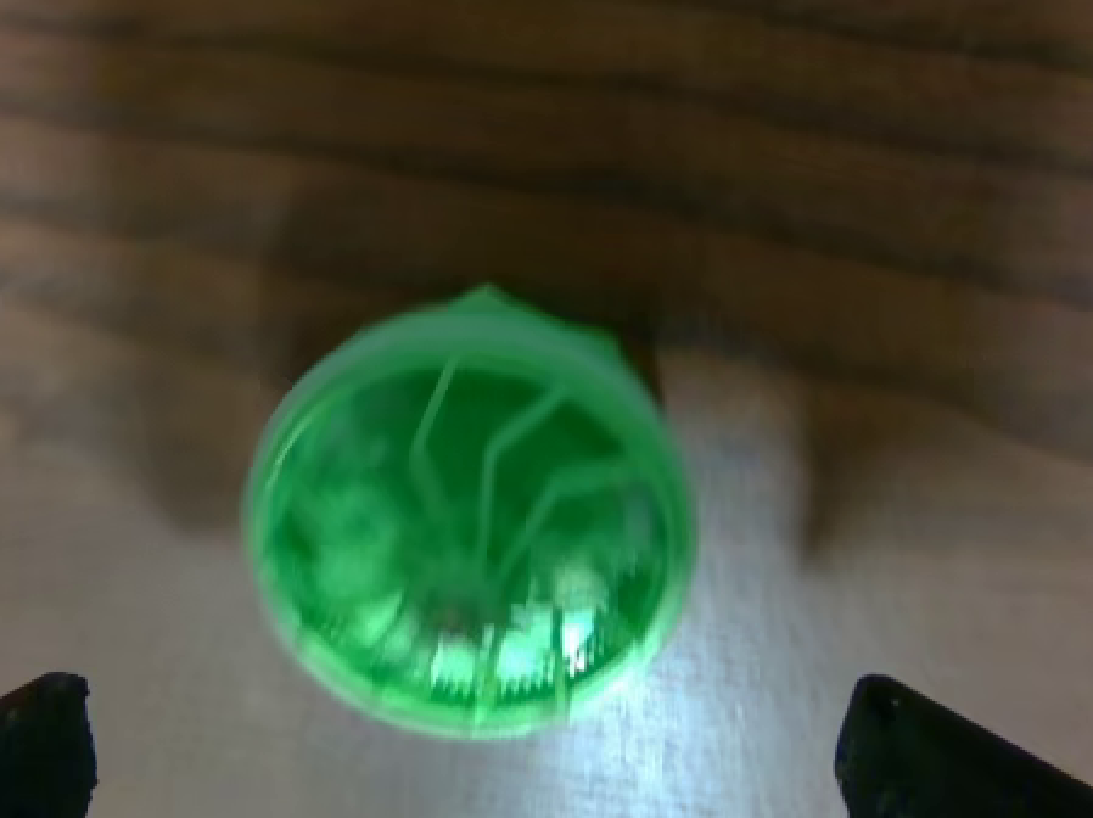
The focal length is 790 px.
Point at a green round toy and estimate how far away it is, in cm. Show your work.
Position in the image: (473, 522)
Edges: (268, 603), (670, 442)
Size in the image = sqrt((670 - 268)^2 + (603 - 442)^2) = 433 px
Actual size: about 4.9 cm
Distance = focal length * actual size / size in the image = 790 * 4.9 / 433 = 8.9 cm
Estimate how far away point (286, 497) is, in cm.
8.7
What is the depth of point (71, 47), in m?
0.097
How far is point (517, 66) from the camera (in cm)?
9.3
